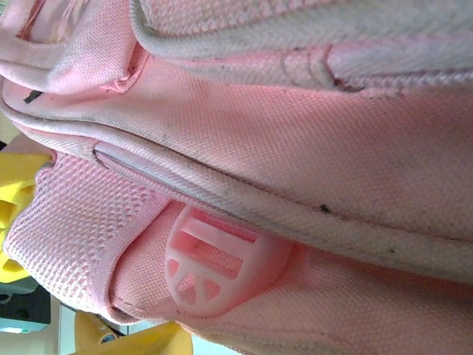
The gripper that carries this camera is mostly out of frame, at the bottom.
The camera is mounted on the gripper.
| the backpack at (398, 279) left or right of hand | Right |
